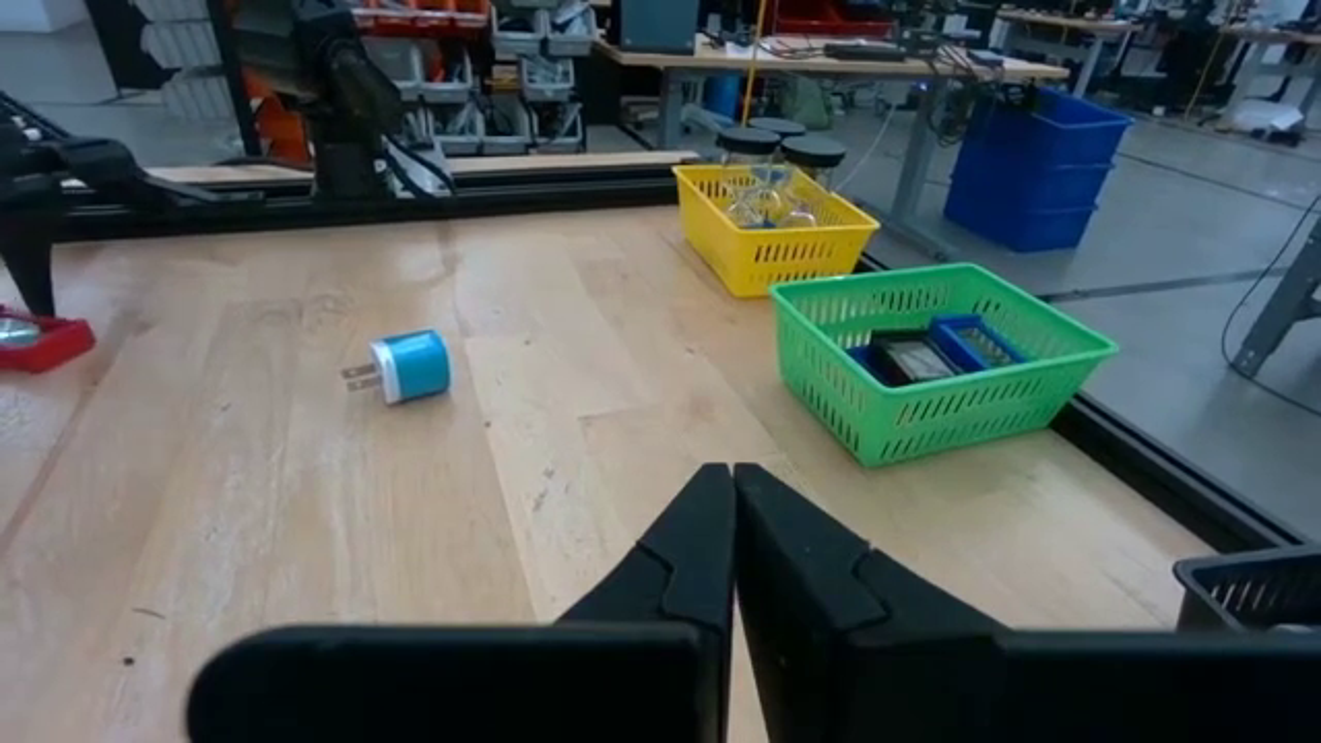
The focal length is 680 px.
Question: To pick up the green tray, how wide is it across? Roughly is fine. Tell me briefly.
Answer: Something like 0.17m.

